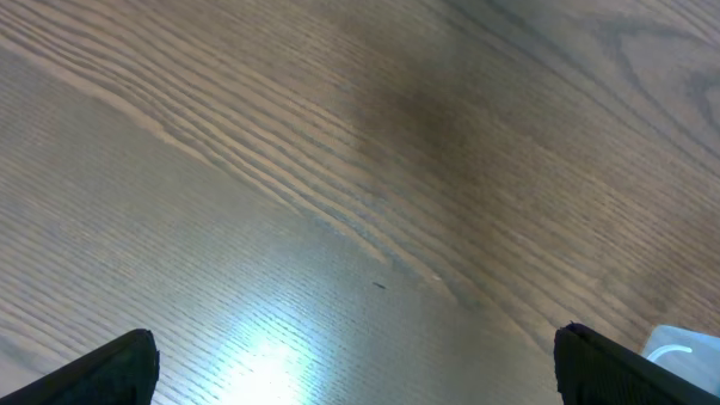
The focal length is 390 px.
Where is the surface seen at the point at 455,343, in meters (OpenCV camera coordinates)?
(0.074, 0.109, 0.297)

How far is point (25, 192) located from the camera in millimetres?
296

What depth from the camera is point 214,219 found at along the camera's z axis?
0.979 feet

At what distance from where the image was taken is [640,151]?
31.0 cm

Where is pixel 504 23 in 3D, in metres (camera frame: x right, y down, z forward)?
(0.118, -0.146, 0.313)

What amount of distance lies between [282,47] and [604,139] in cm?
27.0

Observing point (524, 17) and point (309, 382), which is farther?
point (524, 17)

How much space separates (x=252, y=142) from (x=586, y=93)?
0.272 metres

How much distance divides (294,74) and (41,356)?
0.934 feet

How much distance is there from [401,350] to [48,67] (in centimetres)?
34.9

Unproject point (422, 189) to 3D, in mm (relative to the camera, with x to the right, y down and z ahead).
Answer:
(49, -10, 304)

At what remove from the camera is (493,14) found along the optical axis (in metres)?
0.314

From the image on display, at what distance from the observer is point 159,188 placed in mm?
299

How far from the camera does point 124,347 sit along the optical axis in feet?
0.272

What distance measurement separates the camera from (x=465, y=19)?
313mm

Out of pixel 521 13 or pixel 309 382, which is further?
pixel 521 13

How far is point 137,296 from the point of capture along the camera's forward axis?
0.293 meters

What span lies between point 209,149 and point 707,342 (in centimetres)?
42.3

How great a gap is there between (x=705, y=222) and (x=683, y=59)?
0.449ft

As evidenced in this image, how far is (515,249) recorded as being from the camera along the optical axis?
0.992 feet
